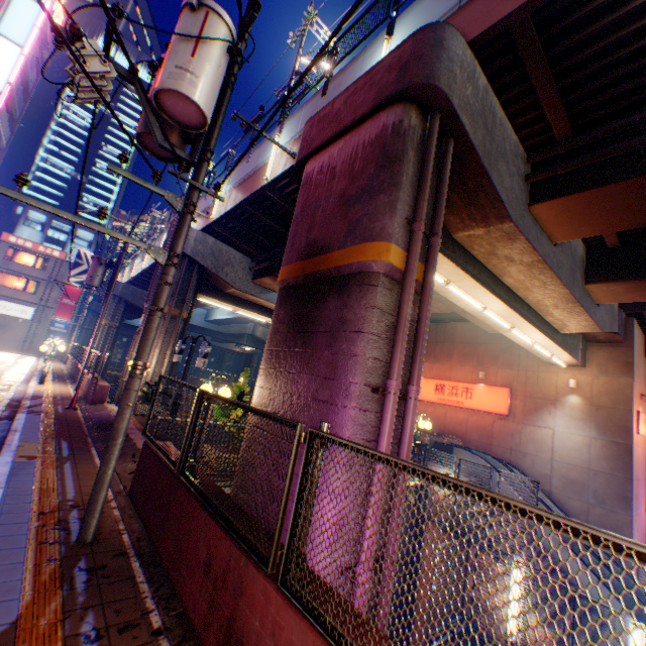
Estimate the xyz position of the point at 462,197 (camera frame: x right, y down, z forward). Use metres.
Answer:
(3.08, -2.77, 7.12)

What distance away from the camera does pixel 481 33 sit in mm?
5824

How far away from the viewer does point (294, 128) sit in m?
11.1

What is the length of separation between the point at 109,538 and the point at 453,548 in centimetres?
991

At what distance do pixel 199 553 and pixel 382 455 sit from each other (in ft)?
9.26

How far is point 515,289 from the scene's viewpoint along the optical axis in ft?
34.7

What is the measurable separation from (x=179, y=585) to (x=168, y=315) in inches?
552

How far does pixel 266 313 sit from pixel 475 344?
13770mm

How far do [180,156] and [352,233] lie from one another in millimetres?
3131

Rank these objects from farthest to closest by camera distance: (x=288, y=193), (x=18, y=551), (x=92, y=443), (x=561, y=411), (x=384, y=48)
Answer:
(x=561, y=411)
(x=288, y=193)
(x=92, y=443)
(x=384, y=48)
(x=18, y=551)

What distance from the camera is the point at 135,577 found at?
3.85 meters

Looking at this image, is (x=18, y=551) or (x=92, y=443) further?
(x=92, y=443)

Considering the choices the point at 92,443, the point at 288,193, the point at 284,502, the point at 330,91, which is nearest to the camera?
the point at 284,502

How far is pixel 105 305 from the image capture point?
17.9m

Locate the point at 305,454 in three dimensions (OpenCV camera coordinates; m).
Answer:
(-0.14, 1.08, 2.65)

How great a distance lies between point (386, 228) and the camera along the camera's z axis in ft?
17.4

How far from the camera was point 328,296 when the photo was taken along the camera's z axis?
19.2 ft

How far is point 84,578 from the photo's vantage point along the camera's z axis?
3664 millimetres

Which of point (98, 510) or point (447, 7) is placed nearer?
point (98, 510)

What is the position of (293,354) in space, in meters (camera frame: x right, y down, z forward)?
(-0.57, 0.61, 6.18)

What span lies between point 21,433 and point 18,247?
41.5 meters

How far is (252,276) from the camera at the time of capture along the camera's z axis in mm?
18562

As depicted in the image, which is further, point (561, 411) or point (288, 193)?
point (561, 411)
